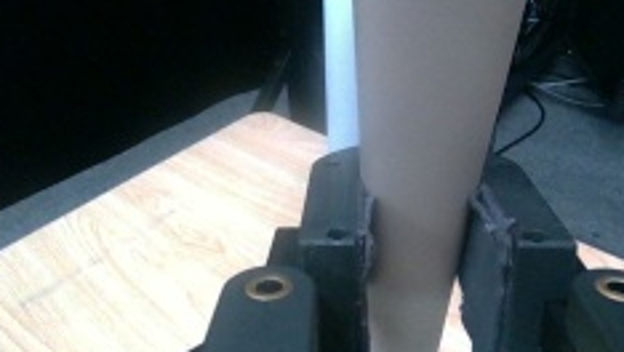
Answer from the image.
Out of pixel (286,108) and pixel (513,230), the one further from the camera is pixel (286,108).
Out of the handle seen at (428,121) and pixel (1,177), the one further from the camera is pixel (1,177).
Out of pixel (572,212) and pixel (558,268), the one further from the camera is pixel (572,212).
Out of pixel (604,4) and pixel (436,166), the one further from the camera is pixel (604,4).
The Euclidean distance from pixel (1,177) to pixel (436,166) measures 148 cm.
